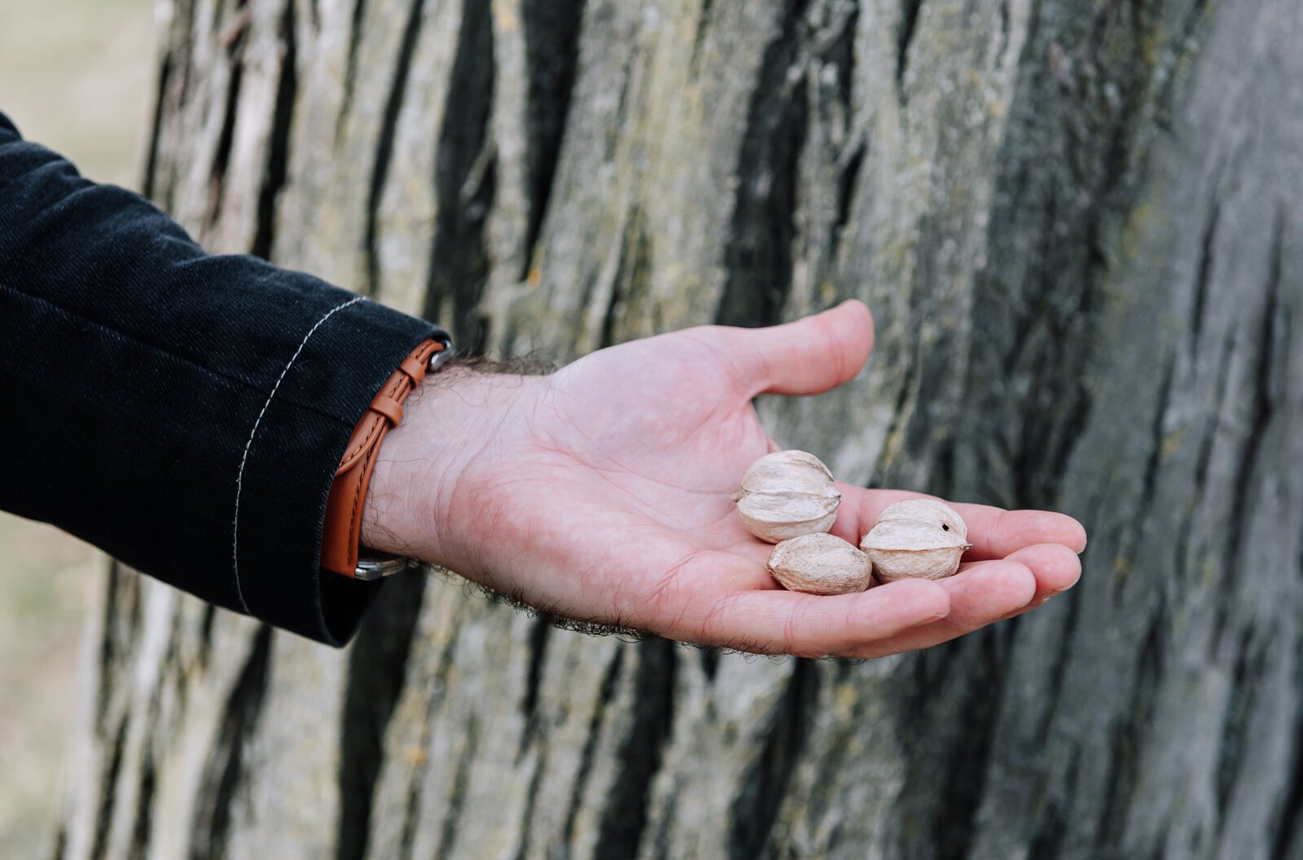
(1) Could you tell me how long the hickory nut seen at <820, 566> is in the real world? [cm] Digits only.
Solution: 2.8
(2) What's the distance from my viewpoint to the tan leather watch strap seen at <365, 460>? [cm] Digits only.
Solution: 36.3
